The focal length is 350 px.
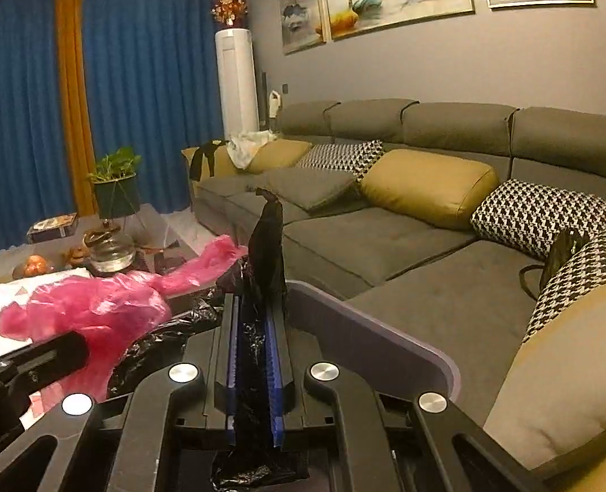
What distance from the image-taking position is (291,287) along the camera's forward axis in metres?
0.342

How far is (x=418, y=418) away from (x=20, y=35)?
11.577 feet

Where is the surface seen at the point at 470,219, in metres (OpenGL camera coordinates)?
(0.654, 0.089, -1.244)

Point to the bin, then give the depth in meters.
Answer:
[373, 332], 0.256 meters

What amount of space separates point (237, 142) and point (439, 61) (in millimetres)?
1605

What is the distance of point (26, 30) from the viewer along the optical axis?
1.864m

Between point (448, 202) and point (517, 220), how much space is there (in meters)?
0.317

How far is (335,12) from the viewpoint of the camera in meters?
2.101

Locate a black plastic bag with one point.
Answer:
[267,241]

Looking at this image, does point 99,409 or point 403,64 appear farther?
point 403,64

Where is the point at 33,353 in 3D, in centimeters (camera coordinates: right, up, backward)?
(-10.6, -4.7, -10.5)

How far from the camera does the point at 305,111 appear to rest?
2.504 metres

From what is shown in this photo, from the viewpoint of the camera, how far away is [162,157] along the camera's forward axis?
2.964 metres

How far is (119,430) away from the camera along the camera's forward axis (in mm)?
60

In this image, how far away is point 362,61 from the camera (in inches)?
82.41

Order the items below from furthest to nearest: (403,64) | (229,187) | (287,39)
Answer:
(287,39), (229,187), (403,64)

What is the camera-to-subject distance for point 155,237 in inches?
50.87

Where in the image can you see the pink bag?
[97, 310]

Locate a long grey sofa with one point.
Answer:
(423, 236)

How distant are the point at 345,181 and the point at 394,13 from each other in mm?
1135

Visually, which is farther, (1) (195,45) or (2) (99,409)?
(1) (195,45)
